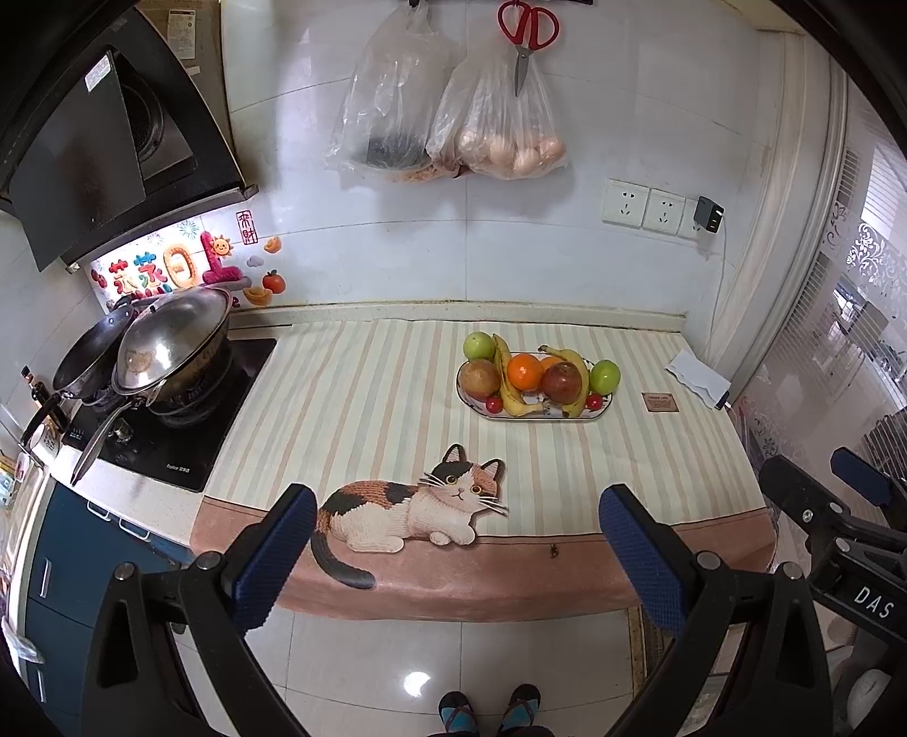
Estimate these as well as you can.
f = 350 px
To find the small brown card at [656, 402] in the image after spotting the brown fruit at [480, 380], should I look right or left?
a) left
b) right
b
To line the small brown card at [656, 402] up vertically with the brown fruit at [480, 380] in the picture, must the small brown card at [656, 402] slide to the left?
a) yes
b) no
a
